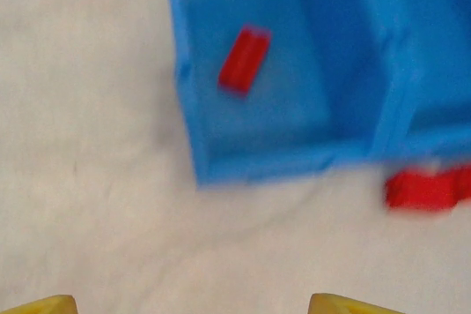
Q1. With pixel columns counted from the left edge, is the centre column minus the blue tray near (366, 77)'s column negative or positive?
A1. negative

Q2. To drag the blue tray near (366, 77) away from the centre of the photo, which way should it be pulled, left or right?
A2. right

